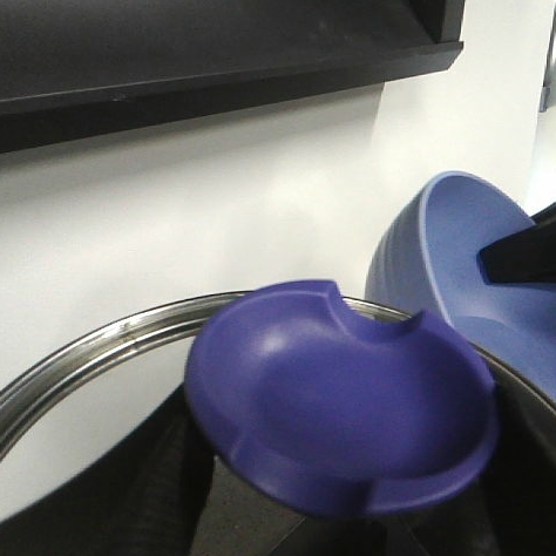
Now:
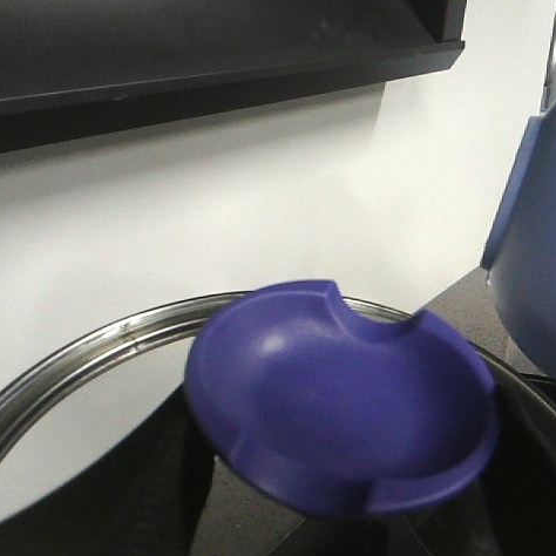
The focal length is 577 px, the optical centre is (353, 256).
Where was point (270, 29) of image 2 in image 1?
[269, 30]
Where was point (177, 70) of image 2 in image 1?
[176, 71]
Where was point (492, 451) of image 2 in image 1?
on the gripper
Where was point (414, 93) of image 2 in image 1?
[413, 93]
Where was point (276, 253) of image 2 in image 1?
[275, 254]
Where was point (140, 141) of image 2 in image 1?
[139, 141]
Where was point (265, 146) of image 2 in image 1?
[265, 146]
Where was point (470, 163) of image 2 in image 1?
[470, 163]
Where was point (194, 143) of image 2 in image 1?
[193, 144]
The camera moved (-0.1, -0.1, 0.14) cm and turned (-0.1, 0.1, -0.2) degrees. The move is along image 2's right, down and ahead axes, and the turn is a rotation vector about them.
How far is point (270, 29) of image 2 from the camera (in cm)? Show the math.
In image 1: (269, 30)
Lens distortion: small
With the camera's turn undone = (269, 30) rotated by (0.1, -0.1, 0.2) degrees = (269, 28)
Disparity in x = 269 − 270 = -1 px, too small to triangulate
Depth ≈ 33.9 cm
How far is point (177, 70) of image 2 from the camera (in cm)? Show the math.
In image 1: (176, 71)
Lens distortion: small
With the camera's turn undone = (176, 71) rotated by (0.1, -0.1, 0.2) degrees = (175, 69)
Disparity in x = 175 − 177 = -2 px, too small to triangulate
Depth ≈ 28.5 cm
